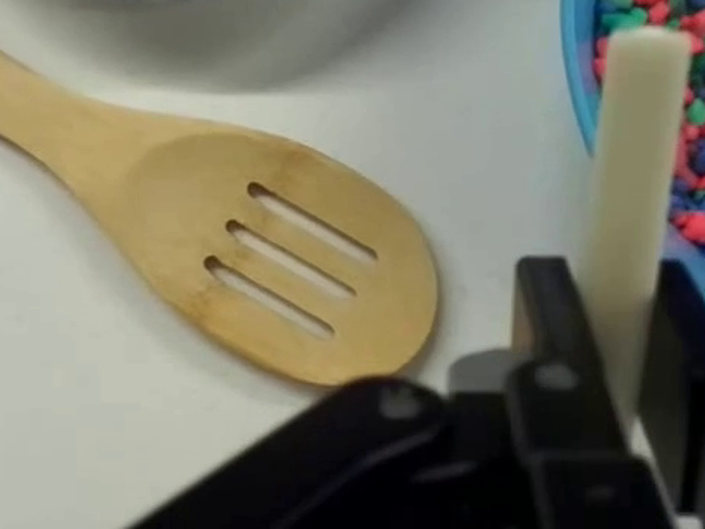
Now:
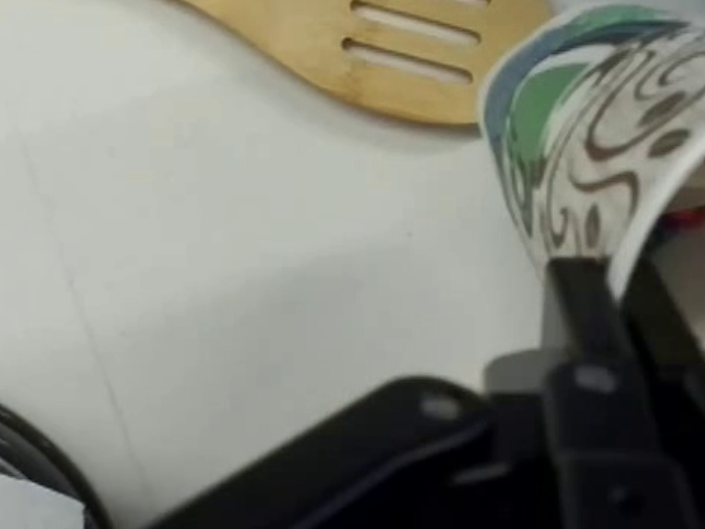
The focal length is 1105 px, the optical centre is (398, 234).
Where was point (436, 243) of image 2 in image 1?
hidden
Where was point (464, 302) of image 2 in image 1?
out of view
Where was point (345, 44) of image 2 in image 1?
[209, 262]
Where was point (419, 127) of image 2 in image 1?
[267, 371]
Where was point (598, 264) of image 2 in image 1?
moved
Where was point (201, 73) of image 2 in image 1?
[54, 250]
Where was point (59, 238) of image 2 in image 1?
out of view
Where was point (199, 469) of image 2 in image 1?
out of view
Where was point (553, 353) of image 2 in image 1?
on the gripper
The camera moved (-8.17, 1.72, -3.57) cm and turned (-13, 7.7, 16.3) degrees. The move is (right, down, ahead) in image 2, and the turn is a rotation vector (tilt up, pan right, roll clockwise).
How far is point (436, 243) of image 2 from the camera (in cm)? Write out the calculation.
Match in image 1: hidden, so can't triangulate
Depth: about 34.8 cm
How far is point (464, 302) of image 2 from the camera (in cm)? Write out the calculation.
Match in image 1: out of view, so can't triangulate
Depth: about 35.4 cm
